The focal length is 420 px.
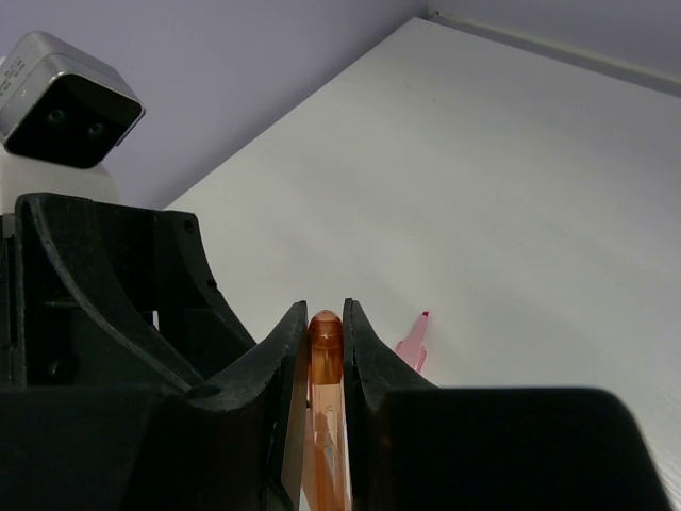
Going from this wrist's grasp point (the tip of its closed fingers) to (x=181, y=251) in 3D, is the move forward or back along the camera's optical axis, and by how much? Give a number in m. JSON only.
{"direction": "forward", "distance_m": 0.045}

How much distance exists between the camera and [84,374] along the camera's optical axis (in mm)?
143

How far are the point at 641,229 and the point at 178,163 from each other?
0.566 m

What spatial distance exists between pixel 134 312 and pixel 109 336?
0.011m

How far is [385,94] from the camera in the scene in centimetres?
58.3

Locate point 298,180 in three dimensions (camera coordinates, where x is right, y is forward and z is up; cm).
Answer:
(-5.7, 54.2, 10.1)

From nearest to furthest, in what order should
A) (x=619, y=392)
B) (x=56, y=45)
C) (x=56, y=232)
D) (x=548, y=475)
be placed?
(x=548, y=475)
(x=56, y=232)
(x=56, y=45)
(x=619, y=392)

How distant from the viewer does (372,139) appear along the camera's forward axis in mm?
539

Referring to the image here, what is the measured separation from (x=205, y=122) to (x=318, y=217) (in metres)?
0.241

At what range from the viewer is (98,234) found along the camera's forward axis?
150 mm

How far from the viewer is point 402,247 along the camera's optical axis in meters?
0.437

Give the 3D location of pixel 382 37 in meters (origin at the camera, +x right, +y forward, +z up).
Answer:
(0.065, 0.678, 0.358)

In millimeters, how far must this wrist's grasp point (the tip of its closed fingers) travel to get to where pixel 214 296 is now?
72

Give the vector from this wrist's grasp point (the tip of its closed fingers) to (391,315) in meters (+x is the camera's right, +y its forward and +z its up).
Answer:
(0.051, 0.251, -0.035)

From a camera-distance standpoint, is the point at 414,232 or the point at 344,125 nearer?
the point at 414,232

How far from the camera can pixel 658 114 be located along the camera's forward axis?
42.7 cm

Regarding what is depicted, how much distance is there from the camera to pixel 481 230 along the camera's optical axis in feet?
1.375

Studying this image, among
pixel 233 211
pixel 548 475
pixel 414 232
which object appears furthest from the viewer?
pixel 233 211

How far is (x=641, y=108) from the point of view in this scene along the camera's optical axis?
0.438 m

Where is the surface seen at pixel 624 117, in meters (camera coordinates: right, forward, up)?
(0.297, 0.438, 0.148)

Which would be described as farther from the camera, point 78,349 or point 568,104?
point 568,104

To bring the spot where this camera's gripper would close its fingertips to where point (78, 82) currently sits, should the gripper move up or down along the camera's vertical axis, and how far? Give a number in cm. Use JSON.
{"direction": "up", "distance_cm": 8.5}

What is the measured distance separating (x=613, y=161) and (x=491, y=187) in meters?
0.119

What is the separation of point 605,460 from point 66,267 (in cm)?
15.0

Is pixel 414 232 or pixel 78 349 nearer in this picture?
pixel 78 349

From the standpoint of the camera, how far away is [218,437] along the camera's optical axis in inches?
1.83

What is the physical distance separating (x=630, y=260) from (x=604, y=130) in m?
0.160
